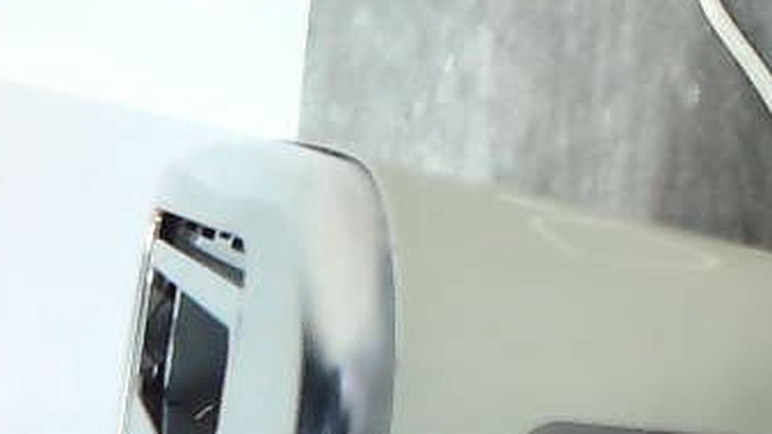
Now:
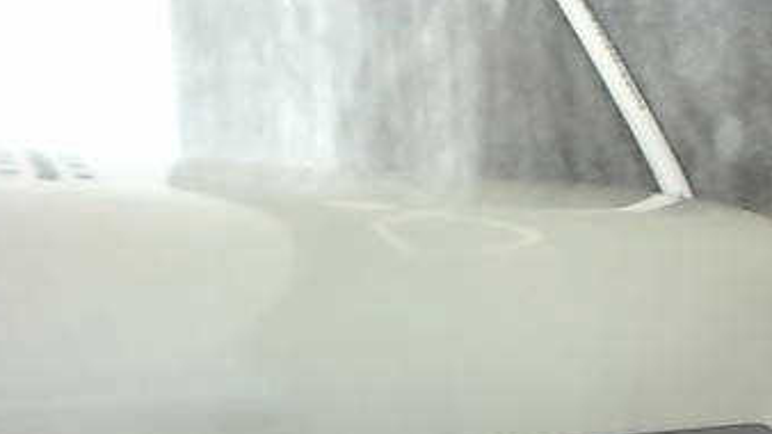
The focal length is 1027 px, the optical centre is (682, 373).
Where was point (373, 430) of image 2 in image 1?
[742, 415]
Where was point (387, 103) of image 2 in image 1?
[550, 168]
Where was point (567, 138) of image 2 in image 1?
[750, 216]
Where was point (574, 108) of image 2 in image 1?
[762, 191]
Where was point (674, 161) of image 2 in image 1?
out of view
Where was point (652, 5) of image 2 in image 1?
out of view
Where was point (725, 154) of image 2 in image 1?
out of view
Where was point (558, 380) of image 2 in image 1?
out of view
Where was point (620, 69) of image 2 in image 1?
out of view
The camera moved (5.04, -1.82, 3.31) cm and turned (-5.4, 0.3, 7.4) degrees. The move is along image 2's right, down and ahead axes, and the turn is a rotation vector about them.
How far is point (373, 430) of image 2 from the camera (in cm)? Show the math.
In image 1: (742, 415)
Lens distortion: small
Corrected for the turn = (742, 415) rotated by (5.4, -0.3, -7.4) degrees = (735, 311)
Disparity in x = 735 - 373 = 362 px
Pixels from centre = 735 - 682 = 53 px
Depth = (focal length * move right - pixels from centre * move ahead) / disparity = (1027 * 5.04 - 53 * 3.31) / 362 = (5176.08 - 175.43) / 362 = 5000.65 / 362 = 13.8 cm
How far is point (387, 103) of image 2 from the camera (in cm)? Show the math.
In image 1: (550, 168)
Lens distortion: small
Corrected for the turn = (550, 168) rotated by (5.4, -0.3, -7.4) degrees = (509, 85)
Disparity in x = 509 - 387 = 122 px
Pixels from centre = 509 - 682 = -173 px
Depth = (focal length * move right - pixels from centre * move ahead) / disparity = (1027 * 5.04 - (-173) * 3.31) / 122 = (5176.08 - (-572.63)) / 122 = 5748.71 / 122 = 47.1 cm
